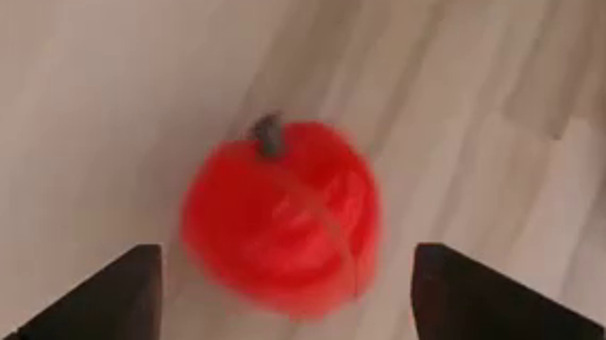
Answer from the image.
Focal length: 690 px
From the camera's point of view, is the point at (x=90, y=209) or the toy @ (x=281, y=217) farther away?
The point at (x=90, y=209)
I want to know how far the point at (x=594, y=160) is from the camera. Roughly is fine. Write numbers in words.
Twenty-eight centimetres
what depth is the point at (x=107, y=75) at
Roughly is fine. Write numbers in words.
Twenty-three centimetres
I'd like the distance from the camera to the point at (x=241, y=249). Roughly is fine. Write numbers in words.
Nineteen centimetres
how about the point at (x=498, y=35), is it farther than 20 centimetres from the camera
Yep
